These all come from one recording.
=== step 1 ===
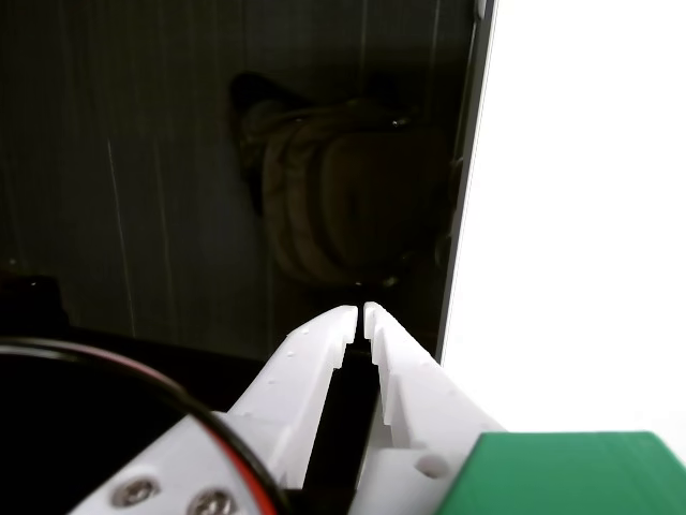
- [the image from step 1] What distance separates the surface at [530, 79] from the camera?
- approx. 122 mm
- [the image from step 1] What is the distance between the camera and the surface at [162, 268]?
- approx. 1028 mm
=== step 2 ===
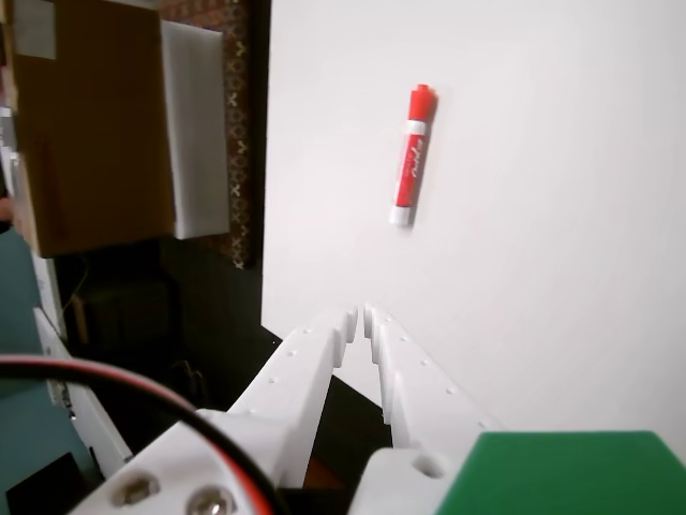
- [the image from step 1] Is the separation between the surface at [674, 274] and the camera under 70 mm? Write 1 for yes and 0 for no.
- 0
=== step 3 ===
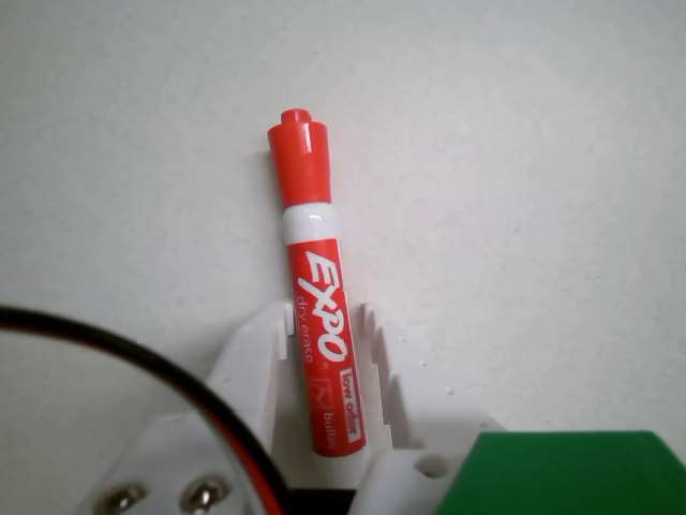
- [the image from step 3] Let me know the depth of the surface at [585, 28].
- approx. 128 mm
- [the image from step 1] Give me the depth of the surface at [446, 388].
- approx. 90 mm
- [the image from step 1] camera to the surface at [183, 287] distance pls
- approx. 1030 mm
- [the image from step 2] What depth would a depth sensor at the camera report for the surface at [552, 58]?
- approx. 256 mm
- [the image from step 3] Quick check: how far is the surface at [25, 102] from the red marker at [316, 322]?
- approx. 129 mm
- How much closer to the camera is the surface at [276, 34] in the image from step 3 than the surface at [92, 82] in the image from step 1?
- 790 mm
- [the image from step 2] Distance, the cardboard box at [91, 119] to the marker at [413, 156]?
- approx. 728 mm
